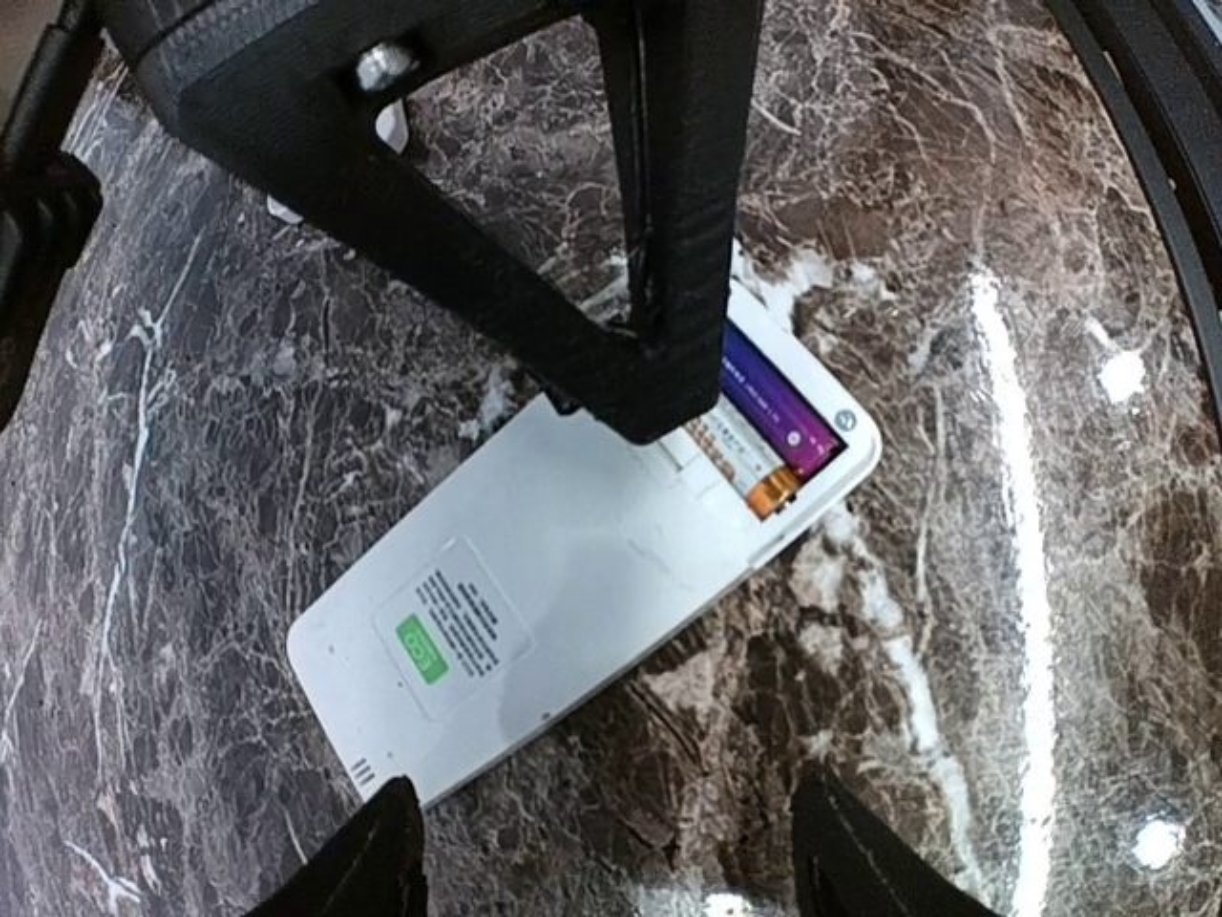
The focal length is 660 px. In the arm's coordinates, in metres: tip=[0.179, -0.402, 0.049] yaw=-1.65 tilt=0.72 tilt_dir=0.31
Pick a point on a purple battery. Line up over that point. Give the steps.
Purple battery: pixel (757, 390)
Spot straight below the gripper: (666, 759)
Offset right in the image: about 0.023 m
Offset up in the image: about 0.072 m
Image right, in the arm's axes = (cos(yaw), sin(yaw)) = (cos(-1.65), sin(-1.65)) = (-0.079, -0.997)
Image up, in the arm's axes = (-sin(yaw), cos(yaw)) = (0.997, -0.079)
Move = offset right * image right + offset up * image up = 0.023 * (-0.079, -0.997) + 0.072 * (0.997, -0.079) = (0.070, -0.029) m
New position = tip + move = (0.179, -0.402) + (0.070, -0.029) = (0.249, -0.431) m
Length of the move = sqrt(0.070^2 + (-0.029)^2) = 0.076 m
Lined up before moving (within 0.02 m)? 0.076 >= 0.02, so no
